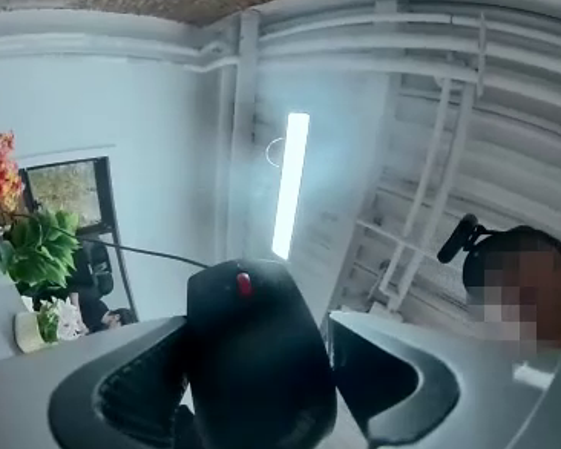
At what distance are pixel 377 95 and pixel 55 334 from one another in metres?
2.137

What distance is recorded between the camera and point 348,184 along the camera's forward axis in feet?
5.981

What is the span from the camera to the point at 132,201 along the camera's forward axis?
2121 millimetres

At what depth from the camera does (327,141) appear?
184.5 centimetres

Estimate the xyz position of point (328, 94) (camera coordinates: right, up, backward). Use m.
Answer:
(0.408, 1.046, -1.706)

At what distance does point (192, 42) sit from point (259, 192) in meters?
1.706

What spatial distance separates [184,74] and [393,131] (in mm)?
2009

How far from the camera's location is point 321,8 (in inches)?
52.90

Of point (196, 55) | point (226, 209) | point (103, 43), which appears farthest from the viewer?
point (226, 209)

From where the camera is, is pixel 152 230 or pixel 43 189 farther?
pixel 152 230

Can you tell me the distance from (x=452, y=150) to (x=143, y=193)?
2.705m

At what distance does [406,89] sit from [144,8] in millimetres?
2194

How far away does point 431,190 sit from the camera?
4.947ft

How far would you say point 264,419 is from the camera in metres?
0.081

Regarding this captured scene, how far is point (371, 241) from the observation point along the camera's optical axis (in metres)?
1.949

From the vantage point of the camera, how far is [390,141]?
5.332ft

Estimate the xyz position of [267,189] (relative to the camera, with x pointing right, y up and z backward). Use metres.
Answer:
(-0.133, 0.368, -2.388)

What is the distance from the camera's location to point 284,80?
190.8cm

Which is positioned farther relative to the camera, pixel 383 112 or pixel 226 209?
pixel 226 209

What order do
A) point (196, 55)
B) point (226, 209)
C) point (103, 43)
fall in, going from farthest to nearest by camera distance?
point (226, 209) → point (196, 55) → point (103, 43)

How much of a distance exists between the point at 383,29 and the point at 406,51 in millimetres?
198

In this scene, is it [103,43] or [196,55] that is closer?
[103,43]

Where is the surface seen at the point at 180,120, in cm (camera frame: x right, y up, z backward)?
(-103.3, 108.8, -212.7)
